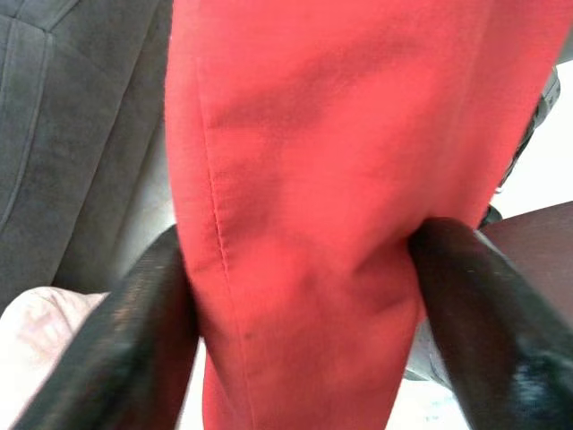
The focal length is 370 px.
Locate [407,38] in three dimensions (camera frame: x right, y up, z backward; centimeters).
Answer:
(2.0, 3.0, -6.3)

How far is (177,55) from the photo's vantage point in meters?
0.061

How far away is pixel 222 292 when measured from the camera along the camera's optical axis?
0.230 feet

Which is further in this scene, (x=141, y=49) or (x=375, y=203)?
(x=141, y=49)

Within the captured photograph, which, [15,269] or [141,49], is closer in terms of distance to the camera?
[15,269]

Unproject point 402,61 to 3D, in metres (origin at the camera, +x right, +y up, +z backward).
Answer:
(0.020, 0.027, -0.065)

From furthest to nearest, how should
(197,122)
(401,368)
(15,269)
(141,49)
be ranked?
(141,49)
(15,269)
(401,368)
(197,122)

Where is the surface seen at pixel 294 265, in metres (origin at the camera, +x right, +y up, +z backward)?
(0.001, -0.010, -0.074)

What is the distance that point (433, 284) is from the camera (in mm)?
79

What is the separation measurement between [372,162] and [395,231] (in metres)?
0.019

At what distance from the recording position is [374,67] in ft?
0.214

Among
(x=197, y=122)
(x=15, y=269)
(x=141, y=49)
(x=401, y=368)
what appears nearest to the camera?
(x=197, y=122)

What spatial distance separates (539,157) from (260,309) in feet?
2.601

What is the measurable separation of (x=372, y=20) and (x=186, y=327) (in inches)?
2.52

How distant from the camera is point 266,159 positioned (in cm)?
6.7

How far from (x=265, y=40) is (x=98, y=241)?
67.2cm

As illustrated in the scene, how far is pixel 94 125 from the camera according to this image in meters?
0.553

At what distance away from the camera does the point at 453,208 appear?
96 mm

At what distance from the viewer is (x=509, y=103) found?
86mm

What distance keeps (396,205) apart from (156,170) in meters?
0.813

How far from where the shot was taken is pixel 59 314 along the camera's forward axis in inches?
18.77

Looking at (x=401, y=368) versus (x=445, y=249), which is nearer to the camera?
(x=445, y=249)

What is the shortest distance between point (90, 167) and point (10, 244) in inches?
6.22
